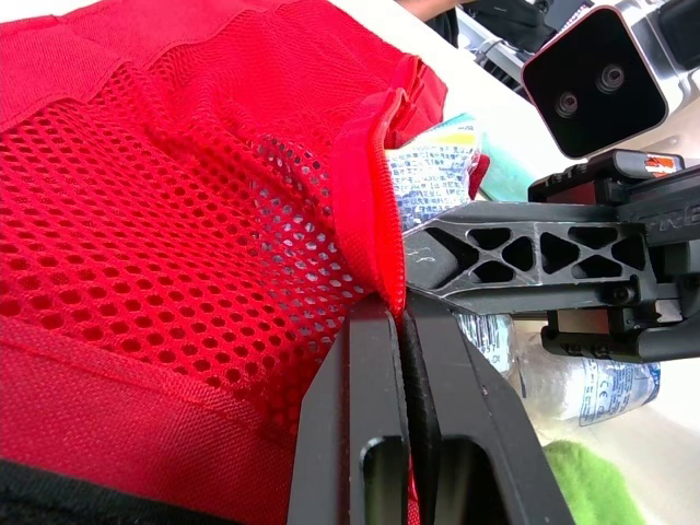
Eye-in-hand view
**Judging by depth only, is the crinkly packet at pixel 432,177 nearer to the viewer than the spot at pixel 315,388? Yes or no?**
No

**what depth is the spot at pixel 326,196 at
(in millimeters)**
126

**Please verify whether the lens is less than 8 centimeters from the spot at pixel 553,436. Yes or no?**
No

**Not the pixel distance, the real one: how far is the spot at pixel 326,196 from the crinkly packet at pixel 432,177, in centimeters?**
3.4

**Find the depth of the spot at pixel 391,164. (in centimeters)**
10.6

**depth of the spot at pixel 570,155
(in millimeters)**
139

